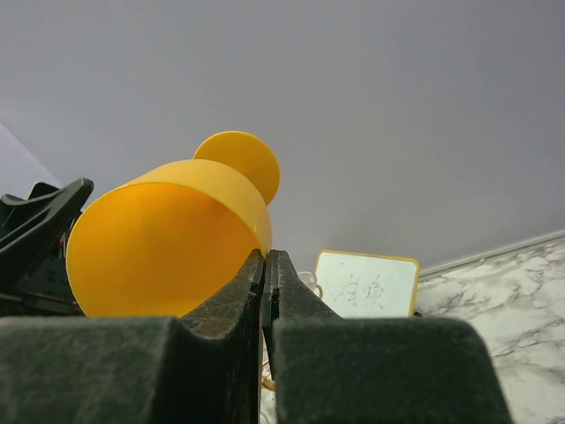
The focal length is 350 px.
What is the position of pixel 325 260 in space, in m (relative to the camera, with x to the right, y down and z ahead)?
(0.104, 0.118, 0.882)

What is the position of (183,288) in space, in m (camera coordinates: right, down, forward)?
(-0.052, 0.038, 0.178)

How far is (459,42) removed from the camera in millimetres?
592

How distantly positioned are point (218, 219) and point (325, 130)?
573mm

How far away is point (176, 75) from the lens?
73.8 centimetres

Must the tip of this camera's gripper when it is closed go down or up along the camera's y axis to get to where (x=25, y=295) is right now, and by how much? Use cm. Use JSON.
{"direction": "down", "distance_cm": 3.3}

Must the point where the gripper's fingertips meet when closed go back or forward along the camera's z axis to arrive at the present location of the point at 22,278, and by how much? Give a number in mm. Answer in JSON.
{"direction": "forward", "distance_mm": 62}

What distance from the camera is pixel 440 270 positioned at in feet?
2.674

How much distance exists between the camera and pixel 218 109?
0.759 metres

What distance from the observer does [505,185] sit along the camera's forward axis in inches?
27.64

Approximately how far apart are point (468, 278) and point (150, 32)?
844mm

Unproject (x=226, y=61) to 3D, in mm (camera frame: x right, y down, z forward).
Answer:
(-117, -307, 699)

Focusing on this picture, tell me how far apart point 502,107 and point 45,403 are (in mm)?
762

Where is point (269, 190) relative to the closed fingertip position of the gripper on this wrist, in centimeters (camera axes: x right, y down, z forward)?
(-0.5, -3.8, 14.0)

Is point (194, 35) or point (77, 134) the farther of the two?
point (77, 134)

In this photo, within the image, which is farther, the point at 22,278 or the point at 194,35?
the point at 194,35

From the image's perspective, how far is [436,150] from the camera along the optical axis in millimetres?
699

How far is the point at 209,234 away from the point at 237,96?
0.600 meters

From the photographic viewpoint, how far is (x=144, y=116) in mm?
809

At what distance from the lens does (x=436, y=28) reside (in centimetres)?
58.9

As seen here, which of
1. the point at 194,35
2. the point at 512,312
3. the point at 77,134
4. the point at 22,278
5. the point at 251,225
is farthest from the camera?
the point at 77,134

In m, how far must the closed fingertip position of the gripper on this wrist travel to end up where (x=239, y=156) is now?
0.149

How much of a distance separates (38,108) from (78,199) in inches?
33.64

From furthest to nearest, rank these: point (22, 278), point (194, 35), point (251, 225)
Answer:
point (194, 35)
point (22, 278)
point (251, 225)

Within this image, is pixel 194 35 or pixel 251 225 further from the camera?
pixel 194 35

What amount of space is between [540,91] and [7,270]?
77.3 cm

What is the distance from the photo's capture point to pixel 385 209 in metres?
0.797
